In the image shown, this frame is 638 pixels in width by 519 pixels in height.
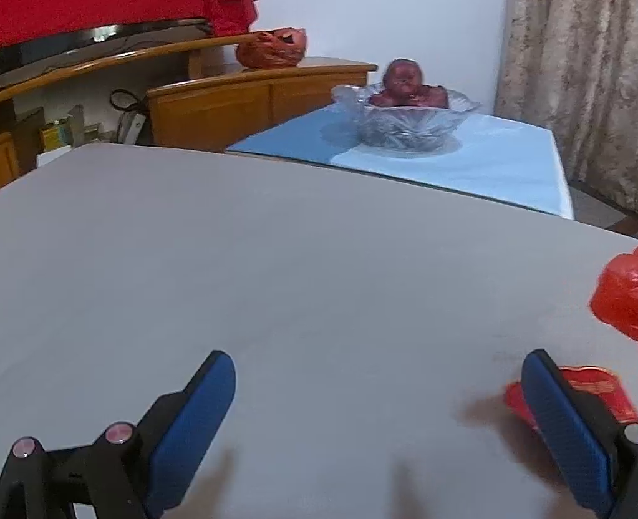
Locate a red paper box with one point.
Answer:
(614, 398)

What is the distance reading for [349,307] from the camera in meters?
0.304

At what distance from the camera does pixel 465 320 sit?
28.3 cm

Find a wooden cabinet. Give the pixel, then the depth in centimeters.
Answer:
(252, 101), 118.1 centimeters

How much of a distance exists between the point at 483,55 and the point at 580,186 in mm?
1049

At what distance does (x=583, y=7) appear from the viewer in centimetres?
140.5

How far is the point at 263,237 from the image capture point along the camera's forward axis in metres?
0.401

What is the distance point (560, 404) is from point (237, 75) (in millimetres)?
1260

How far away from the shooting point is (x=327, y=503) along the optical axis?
0.172m

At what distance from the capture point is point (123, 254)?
383 mm

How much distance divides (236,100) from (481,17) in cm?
176.6

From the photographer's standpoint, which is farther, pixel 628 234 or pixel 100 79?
pixel 628 234

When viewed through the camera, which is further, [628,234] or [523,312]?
[628,234]

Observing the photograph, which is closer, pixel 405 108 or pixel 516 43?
pixel 405 108

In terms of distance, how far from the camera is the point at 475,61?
2.058 m

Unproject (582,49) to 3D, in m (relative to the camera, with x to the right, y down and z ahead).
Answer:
(1.419, -1.193, 1.528)

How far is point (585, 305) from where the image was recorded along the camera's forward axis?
282 millimetres

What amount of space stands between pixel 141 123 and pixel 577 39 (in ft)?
7.296

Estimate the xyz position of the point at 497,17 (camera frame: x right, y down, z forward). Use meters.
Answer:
(1.106, -1.603, 1.946)
